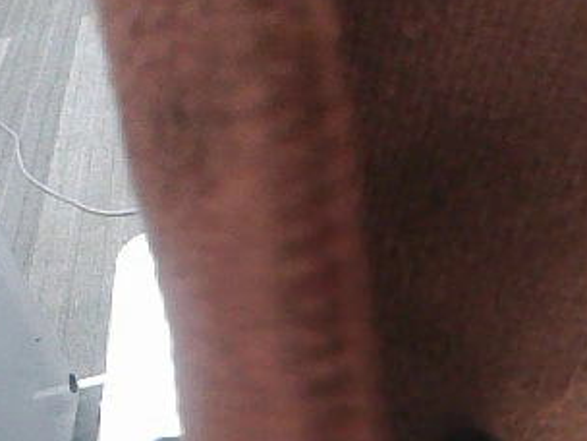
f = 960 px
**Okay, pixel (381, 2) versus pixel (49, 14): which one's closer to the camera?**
Pixel (381, 2).

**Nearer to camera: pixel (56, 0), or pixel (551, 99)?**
Pixel (551, 99).

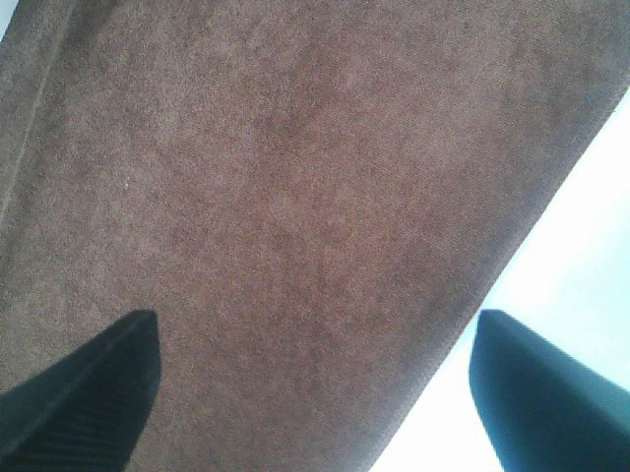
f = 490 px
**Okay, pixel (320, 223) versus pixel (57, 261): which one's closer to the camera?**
Pixel (320, 223).

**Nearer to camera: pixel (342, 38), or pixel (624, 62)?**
Pixel (624, 62).

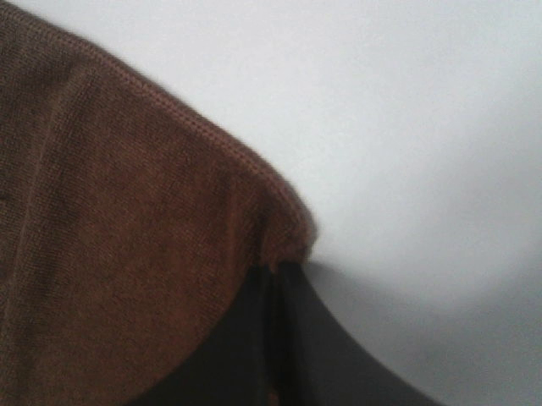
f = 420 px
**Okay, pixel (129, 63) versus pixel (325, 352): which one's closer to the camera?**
Pixel (325, 352).

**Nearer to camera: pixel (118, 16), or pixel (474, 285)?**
Pixel (474, 285).

